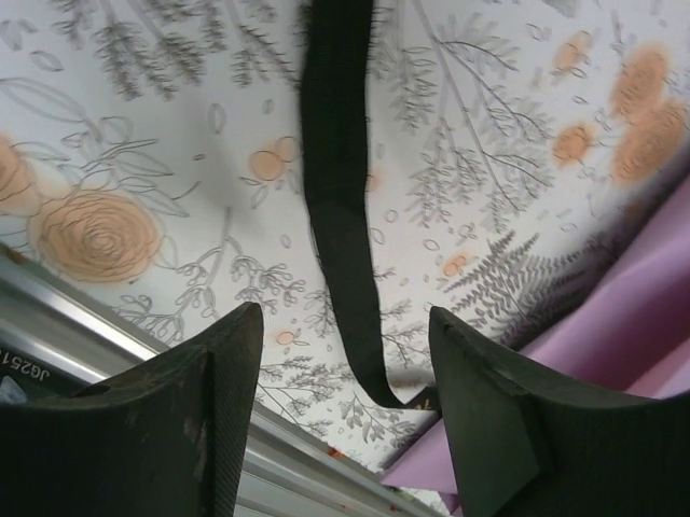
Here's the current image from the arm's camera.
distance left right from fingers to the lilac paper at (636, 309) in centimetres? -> right: 16.4 cm
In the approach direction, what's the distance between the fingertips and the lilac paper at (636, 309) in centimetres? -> roughly 5.0 cm
